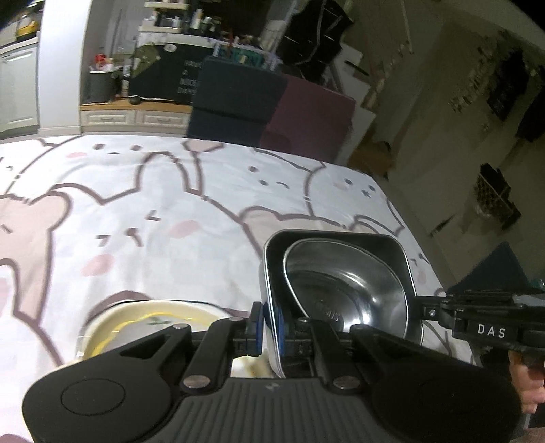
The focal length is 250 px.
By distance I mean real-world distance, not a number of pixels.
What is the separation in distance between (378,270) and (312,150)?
2.136 metres

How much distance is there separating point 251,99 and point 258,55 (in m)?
0.937

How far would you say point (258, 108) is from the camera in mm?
1060

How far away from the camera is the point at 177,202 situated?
0.401m

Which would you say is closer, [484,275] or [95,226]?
[95,226]

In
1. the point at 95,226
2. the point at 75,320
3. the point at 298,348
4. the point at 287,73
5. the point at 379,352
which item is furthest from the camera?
the point at 287,73

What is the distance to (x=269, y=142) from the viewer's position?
188.2 cm

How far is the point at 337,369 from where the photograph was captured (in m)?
0.066

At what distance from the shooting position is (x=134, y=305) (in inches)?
8.37

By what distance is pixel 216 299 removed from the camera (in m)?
0.320

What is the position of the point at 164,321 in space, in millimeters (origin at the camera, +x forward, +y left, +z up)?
(221, 102, -69)

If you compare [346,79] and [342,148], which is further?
[342,148]

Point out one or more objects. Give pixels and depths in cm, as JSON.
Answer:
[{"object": "tablecloth", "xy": [170, 211], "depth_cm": 38.3}]

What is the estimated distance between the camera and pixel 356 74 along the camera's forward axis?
5.685 ft

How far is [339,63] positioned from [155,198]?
2036 mm

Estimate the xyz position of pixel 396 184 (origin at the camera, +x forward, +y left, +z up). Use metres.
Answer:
(2.790, -1.528, 0.796)

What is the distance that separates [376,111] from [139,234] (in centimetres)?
259.7

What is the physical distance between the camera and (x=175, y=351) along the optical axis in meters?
0.079
